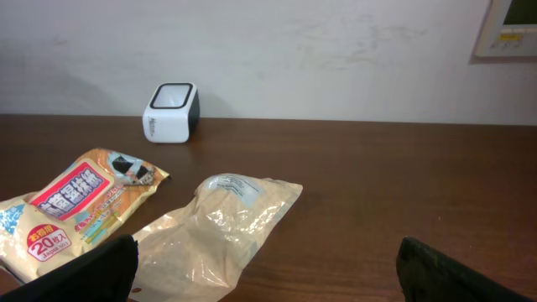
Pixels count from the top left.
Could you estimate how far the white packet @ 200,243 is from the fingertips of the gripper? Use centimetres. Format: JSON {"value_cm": 21.5}
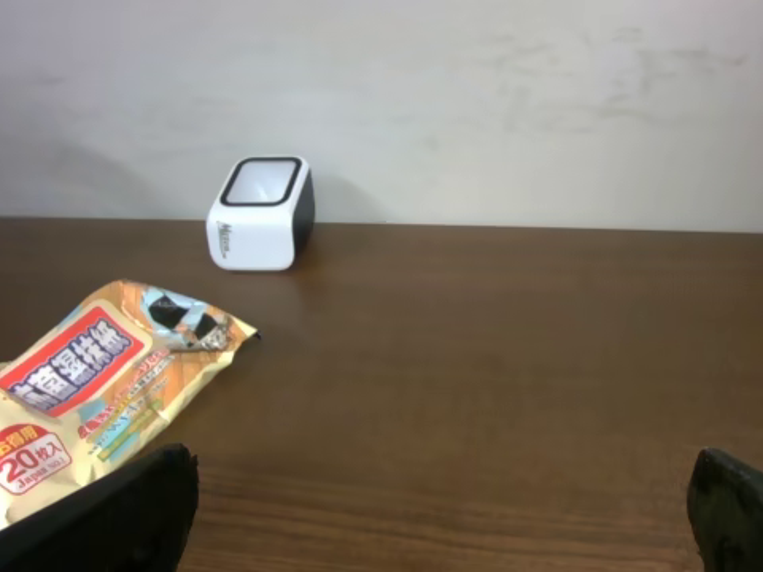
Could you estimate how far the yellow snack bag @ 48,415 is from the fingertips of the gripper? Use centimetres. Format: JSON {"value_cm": 30.3}
